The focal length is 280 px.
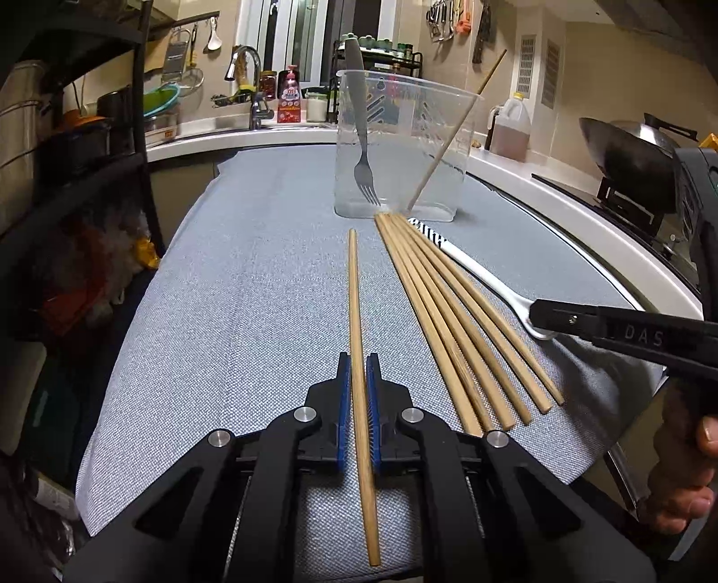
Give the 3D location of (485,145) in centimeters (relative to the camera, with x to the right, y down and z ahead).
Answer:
(45.9, -53.5, 82.9)

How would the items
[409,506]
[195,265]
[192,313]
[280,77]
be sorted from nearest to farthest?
[409,506]
[192,313]
[195,265]
[280,77]

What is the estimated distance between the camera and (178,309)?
148 mm

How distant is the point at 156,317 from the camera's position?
0.140 m

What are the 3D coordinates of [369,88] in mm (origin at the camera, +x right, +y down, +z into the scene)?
(10, -186, 203)

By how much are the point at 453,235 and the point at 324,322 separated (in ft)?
0.595

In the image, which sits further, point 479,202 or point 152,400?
point 479,202

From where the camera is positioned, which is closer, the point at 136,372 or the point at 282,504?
the point at 282,504

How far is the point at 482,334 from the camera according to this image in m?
0.156

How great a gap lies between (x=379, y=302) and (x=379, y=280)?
25mm

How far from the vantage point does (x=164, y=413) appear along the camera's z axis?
0.304ft

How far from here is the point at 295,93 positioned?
37.20 inches

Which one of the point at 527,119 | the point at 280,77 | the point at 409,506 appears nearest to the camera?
the point at 409,506

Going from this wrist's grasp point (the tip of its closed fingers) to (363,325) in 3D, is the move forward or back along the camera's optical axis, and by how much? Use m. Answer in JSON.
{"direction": "forward", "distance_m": 0.025}

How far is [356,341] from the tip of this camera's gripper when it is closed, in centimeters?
1.7

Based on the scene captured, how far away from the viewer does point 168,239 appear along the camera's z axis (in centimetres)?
71.9

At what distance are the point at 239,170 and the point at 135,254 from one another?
520 millimetres

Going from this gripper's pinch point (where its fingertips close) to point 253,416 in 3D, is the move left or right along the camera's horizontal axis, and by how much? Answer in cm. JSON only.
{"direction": "left", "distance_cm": 4.5}

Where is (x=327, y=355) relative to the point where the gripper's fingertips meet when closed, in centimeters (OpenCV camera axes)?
(-1.6, -0.3, 0.5)

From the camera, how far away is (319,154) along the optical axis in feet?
1.862

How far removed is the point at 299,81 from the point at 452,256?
4.375 feet

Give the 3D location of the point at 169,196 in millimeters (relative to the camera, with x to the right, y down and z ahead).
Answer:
(-565, -283, 643)

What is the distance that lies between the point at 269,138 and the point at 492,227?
62.0cm

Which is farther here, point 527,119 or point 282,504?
point 527,119

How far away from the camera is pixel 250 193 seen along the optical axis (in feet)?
1.087

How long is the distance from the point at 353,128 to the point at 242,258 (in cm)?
15.8

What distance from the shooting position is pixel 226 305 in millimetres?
156
